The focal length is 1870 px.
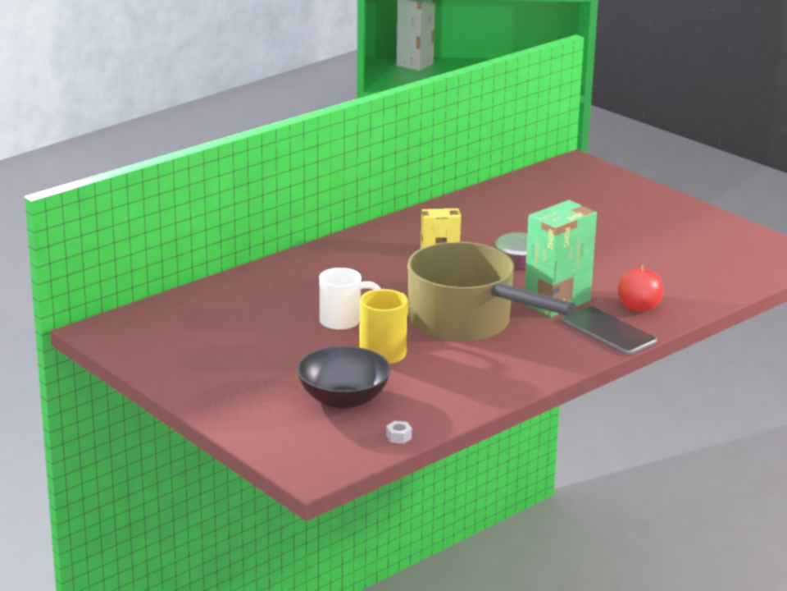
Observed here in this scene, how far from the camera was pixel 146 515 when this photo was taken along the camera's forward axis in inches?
129.28

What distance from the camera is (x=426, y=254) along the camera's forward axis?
3063 millimetres

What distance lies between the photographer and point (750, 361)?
463.4 centimetres

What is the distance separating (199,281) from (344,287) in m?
0.31

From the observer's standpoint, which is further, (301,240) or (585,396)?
(585,396)

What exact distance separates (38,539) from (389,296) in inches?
51.94

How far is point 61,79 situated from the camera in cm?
575.5

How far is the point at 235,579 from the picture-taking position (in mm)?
3497

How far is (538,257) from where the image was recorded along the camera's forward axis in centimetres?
302.9

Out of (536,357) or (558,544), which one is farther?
(558,544)

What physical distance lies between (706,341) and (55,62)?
7.348 ft

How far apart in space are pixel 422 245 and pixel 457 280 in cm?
15.9

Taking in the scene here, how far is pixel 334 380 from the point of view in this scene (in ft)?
9.30

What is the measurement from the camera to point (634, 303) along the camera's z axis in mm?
3042

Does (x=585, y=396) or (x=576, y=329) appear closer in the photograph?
(x=576, y=329)

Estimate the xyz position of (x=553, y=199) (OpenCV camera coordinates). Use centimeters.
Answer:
(29.8, -17.8, 347.2)

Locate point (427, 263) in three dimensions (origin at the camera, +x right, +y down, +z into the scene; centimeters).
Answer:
(5.6, -5.3, 307.1)
